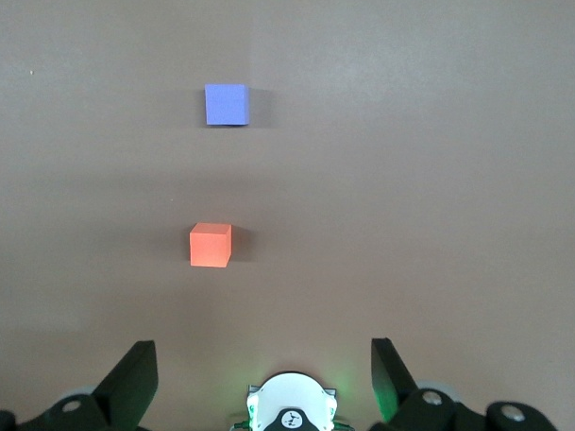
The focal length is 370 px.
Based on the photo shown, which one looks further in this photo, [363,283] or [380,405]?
[363,283]

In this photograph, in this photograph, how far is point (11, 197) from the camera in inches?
26.67

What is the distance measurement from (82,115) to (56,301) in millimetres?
380

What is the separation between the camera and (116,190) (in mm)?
669

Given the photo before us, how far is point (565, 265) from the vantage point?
26.78 inches

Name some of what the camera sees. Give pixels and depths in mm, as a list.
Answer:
- orange block (211, 244): 628 mm
- purple block (227, 105): 559 mm

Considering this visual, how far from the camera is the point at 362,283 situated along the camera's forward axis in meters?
0.703

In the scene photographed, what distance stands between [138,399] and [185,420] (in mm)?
793

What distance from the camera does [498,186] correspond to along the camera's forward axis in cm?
64.5

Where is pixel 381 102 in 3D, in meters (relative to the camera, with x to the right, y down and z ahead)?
(0.159, -0.191, 0.613)

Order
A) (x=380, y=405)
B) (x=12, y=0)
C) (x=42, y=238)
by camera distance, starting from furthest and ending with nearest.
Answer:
(x=42, y=238)
(x=12, y=0)
(x=380, y=405)

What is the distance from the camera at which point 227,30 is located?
0.589 m

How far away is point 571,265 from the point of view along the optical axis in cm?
68.0

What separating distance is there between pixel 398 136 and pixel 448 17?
0.650 feet

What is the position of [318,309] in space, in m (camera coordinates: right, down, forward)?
(0.061, 0.185, 0.721)

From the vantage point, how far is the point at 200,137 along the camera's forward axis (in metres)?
0.638

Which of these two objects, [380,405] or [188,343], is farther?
[188,343]

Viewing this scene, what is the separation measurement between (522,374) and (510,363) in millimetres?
39
